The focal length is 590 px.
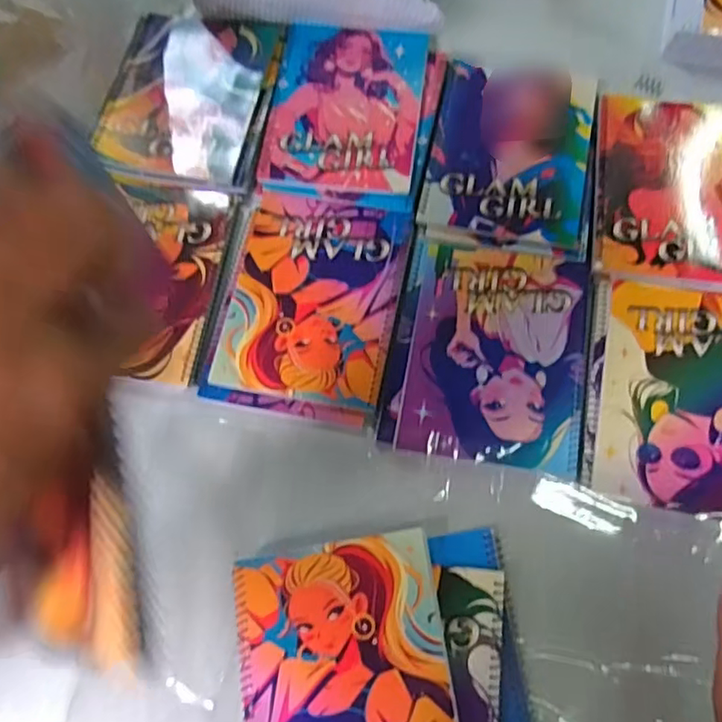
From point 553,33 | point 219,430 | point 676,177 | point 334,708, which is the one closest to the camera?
point 334,708

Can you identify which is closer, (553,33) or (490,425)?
(490,425)

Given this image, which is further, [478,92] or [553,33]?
[553,33]

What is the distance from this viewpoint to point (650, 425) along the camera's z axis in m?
0.467

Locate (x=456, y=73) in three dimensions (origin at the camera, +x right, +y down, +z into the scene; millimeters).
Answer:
(97, -289, 614)

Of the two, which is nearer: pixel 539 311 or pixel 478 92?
pixel 539 311

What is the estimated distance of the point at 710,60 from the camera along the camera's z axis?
59.1cm

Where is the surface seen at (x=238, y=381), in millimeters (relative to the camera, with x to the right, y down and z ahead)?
(-105, 18, 511)

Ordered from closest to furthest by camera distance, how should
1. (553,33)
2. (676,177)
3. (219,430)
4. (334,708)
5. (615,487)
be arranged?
(334,708)
(615,487)
(219,430)
(676,177)
(553,33)

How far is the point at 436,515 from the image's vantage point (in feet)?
1.516

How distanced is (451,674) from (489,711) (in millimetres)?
34

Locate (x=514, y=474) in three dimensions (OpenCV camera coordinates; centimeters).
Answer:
(12.3, 9.1, 46.2)

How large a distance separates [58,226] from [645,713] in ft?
1.529

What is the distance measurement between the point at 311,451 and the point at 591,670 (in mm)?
269

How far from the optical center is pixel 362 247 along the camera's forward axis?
55.2 centimetres

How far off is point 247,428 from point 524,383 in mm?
236

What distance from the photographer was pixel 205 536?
1.541ft

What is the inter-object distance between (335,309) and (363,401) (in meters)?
0.089

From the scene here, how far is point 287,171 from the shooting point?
0.583 metres

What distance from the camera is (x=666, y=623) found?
0.416 m

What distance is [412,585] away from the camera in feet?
1.369

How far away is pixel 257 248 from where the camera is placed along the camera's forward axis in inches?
21.90

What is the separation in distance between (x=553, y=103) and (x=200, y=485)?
1.567ft
